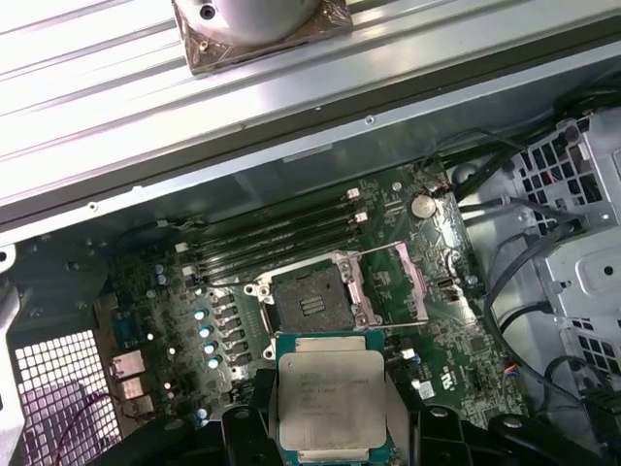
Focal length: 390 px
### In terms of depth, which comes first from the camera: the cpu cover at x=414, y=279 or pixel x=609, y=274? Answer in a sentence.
The cpu cover at x=414, y=279 and pixel x=609, y=274 differ in depth, and the closer of them is pixel x=609, y=274.

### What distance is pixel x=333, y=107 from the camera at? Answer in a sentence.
From the viewpoint of this photo, pixel x=333, y=107 is 18.2 centimeters away.

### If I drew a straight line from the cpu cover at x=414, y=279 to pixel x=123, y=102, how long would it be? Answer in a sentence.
The segment joining the cpu cover at x=414, y=279 and pixel x=123, y=102 has a length of 31.6 centimeters.

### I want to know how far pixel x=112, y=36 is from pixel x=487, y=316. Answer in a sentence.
Taking depth into account, pixel x=112, y=36 and pixel x=487, y=316 are 42.9 centimeters apart.

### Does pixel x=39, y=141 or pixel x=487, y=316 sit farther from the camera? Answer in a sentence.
Comparing how far pixel x=39, y=141 and pixel x=487, y=316 are from the camera, the farther is pixel x=39, y=141.

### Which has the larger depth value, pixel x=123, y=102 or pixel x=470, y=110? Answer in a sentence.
As for pixel x=123, y=102 and pixel x=470, y=110, the farther away is pixel x=123, y=102.

